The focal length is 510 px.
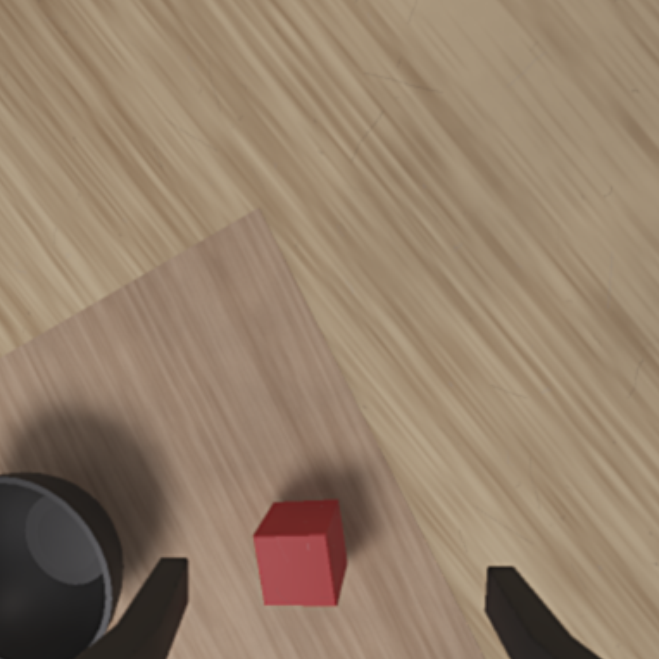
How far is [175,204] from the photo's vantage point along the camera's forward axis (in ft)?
0.777

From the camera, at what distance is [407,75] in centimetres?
21.2

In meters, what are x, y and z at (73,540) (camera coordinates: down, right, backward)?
(0.113, -0.137, -0.266)

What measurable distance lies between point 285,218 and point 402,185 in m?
0.054

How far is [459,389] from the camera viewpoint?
22.5 centimetres

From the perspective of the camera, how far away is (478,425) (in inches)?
8.86

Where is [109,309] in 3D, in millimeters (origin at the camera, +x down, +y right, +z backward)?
(-10, -110, -249)

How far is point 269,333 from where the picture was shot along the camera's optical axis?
0.236 metres

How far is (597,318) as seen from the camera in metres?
0.211

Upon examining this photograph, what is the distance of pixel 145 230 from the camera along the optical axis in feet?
0.791

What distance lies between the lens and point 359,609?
246 mm
